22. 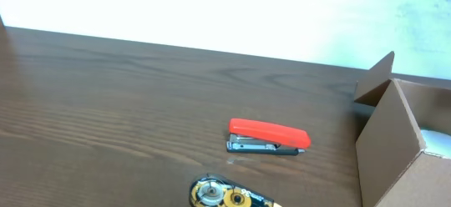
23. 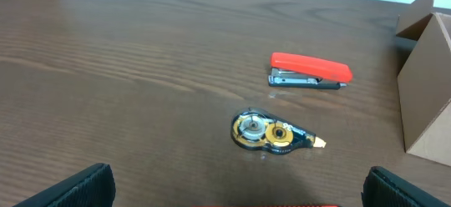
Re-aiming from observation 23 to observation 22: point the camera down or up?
Up.
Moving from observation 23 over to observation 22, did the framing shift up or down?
Up.
